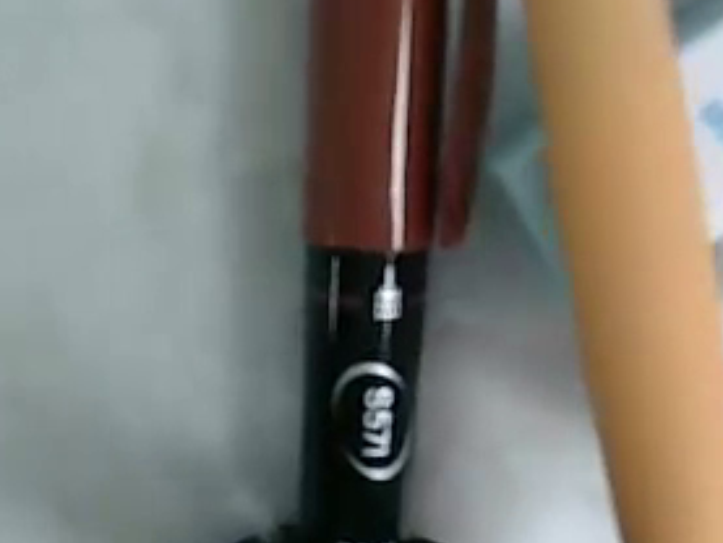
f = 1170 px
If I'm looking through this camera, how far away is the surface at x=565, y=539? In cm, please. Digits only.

13.6

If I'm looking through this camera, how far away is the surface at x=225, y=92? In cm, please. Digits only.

12.4

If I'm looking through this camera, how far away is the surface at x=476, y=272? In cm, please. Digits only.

12.8

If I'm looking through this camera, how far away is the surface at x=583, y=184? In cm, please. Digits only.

9.5

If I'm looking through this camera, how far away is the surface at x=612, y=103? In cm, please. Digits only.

9.3

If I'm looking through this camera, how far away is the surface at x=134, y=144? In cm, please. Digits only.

12.4

